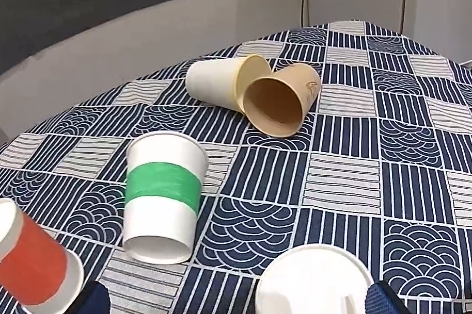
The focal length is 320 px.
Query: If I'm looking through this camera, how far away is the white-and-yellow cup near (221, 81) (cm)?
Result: 34.0 cm
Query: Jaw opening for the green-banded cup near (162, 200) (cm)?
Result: 6.0 cm
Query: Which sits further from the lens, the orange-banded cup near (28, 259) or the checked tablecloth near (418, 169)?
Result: The checked tablecloth
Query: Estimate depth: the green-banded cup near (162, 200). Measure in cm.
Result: 22.4 cm
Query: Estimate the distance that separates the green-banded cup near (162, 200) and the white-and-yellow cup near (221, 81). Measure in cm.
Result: 17.8 cm
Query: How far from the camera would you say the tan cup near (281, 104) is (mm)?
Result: 346 mm
